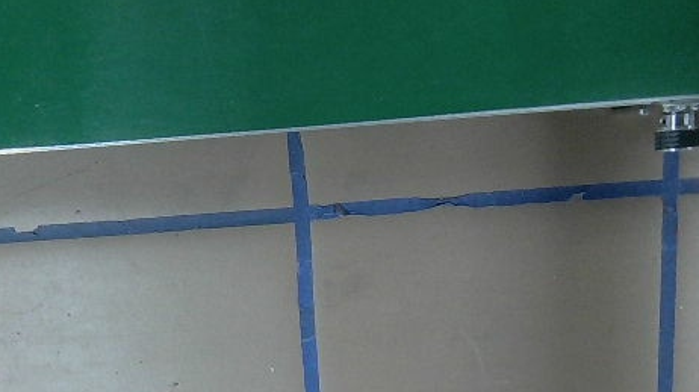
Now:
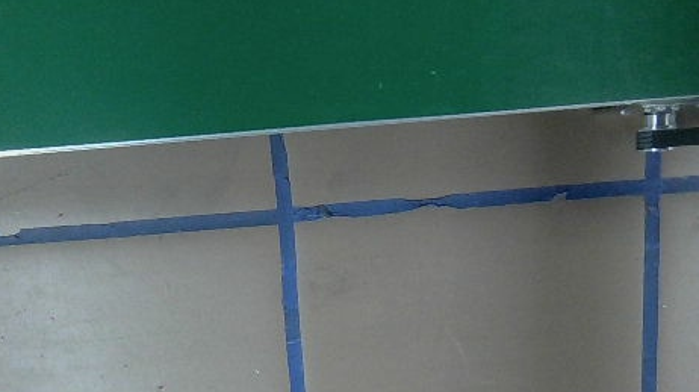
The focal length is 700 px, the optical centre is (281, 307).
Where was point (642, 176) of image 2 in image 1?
[660, 176]
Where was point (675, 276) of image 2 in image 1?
[692, 277]
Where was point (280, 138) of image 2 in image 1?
[297, 136]
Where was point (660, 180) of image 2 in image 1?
[678, 181]
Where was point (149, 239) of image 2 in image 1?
[165, 237]
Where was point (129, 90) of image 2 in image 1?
[148, 87]
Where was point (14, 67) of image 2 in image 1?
[34, 64]
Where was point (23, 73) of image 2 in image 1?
[43, 70]
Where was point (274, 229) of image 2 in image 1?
[290, 227]
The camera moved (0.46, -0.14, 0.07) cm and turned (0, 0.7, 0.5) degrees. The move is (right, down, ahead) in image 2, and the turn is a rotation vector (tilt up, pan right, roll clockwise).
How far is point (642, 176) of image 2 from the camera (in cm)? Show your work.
Match in image 1: (660, 176)
Lens distortion: small
Corrected for the turn = (660, 176) rotated by (0, -0.7, -0.5) degrees = (648, 174)
Parallax in x = 648 - 642 = 6 px, too small to triangulate
Depth by eye ≈ 45.7 cm
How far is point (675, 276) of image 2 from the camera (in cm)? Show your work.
Match in image 1: (692, 277)
Lens distortion: small
Corrected for the turn = (692, 277) rotated by (0, -0.7, -0.5) degrees = (680, 274)
Parallax in x = 680 - 675 = 5 px, too small to triangulate
Depth by eye ≈ 46.8 cm
